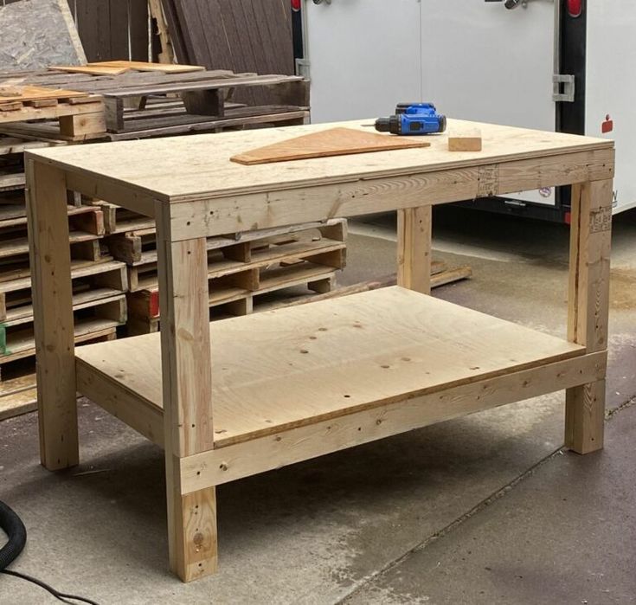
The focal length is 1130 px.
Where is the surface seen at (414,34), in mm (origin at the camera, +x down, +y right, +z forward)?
(-1655, 598, 6965)

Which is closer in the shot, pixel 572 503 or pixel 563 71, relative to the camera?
pixel 572 503

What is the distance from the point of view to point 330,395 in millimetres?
3551

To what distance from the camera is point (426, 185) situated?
11.3 ft

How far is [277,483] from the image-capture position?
3.92 metres

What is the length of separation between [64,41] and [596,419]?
3.74m

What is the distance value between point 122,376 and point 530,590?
145cm

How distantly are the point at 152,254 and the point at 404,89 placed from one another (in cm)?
263

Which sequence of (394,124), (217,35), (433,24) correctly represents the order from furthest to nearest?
(217,35), (433,24), (394,124)

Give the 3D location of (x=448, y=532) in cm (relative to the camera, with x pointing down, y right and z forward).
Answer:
(72, 41, 353)

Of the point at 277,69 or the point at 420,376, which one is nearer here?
the point at 420,376

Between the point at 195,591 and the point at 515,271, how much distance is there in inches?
150

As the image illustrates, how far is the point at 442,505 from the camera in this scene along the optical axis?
372cm

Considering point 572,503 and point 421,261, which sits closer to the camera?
point 572,503

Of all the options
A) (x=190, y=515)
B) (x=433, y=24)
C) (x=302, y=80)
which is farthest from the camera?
(x=433, y=24)

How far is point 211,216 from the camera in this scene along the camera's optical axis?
305 centimetres

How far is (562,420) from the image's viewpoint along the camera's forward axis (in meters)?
4.45

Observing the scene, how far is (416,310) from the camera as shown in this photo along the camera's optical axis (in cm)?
443

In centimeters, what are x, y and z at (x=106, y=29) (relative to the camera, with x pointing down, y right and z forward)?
(-226, -176, 938)

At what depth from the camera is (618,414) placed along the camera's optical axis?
4.48 metres

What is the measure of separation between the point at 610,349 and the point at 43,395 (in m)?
2.62

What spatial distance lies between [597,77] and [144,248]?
2780 millimetres

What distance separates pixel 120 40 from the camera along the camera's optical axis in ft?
31.1
